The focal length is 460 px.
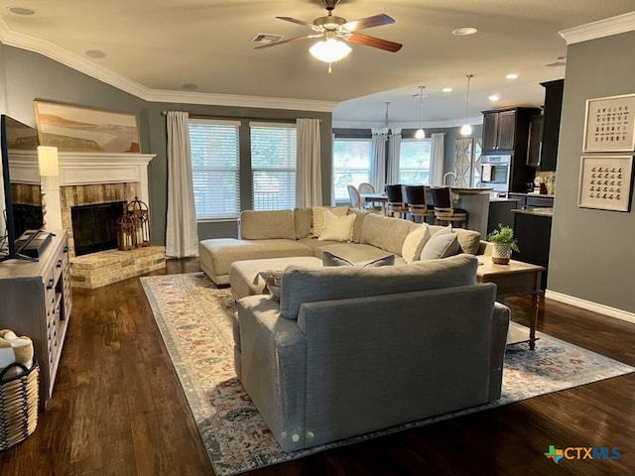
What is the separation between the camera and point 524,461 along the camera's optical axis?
7.03 ft

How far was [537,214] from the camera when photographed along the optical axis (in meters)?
5.26

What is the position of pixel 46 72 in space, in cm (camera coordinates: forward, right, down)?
(484, -285, -174)

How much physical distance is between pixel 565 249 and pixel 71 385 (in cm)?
444

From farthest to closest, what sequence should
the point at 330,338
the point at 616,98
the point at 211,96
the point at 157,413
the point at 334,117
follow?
the point at 334,117, the point at 211,96, the point at 616,98, the point at 157,413, the point at 330,338

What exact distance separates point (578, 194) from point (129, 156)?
5232 mm

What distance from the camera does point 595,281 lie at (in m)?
4.35

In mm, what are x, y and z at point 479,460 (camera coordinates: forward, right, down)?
(2137, 752, 1032)

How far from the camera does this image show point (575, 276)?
14.9 feet

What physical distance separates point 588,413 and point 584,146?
2744 mm

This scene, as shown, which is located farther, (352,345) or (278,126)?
(278,126)

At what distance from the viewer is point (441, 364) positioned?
7.80ft

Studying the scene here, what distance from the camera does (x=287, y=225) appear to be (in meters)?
5.87

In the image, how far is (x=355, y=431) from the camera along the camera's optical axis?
7.39 ft

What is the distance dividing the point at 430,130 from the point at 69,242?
27.9 ft

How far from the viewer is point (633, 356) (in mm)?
3365

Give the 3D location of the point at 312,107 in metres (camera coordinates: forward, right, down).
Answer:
(7.82, -0.09, -2.21)

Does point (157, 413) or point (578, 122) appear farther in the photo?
point (578, 122)

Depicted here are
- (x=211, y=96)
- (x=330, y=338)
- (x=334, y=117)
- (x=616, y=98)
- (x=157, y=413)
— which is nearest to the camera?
(x=330, y=338)

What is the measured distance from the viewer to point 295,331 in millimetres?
2102

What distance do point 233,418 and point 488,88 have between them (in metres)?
6.70

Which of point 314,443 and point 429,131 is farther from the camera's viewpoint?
point 429,131

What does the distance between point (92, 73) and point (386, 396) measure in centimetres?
519
